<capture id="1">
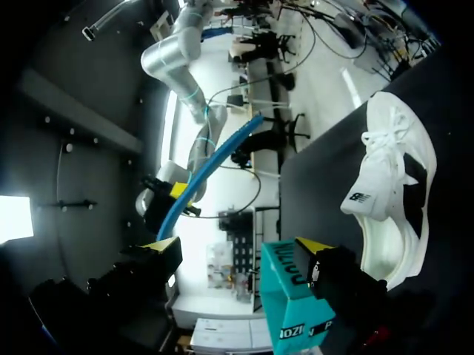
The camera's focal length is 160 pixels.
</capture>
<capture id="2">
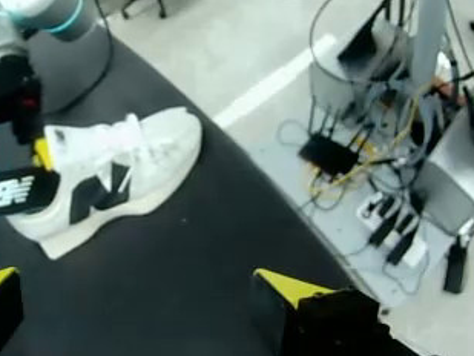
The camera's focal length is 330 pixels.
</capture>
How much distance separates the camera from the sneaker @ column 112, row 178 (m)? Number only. 0.37
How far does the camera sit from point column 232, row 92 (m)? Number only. 1.56
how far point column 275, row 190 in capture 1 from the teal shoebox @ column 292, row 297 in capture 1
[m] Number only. 3.03
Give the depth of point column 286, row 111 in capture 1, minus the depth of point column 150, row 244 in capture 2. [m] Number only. 2.40
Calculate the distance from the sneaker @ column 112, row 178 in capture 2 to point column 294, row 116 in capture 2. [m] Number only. 1.03
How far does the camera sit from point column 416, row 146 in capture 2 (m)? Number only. 1.02
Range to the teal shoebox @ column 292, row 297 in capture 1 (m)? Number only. 0.25
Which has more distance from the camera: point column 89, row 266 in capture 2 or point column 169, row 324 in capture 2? point column 89, row 266 in capture 2
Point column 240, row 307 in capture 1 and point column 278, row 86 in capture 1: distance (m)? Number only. 5.13
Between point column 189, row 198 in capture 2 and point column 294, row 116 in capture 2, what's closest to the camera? point column 189, row 198 in capture 2
